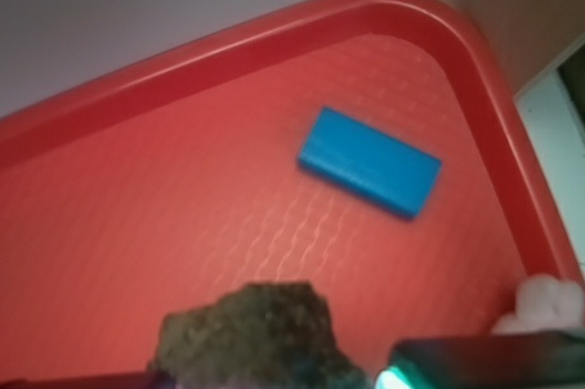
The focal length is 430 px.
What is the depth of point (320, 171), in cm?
20.4
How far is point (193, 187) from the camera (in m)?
0.216
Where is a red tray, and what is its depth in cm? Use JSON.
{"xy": [128, 200], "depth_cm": 21.7}
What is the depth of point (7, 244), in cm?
21.9
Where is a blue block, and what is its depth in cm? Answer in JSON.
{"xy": [356, 156], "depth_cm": 20.1}
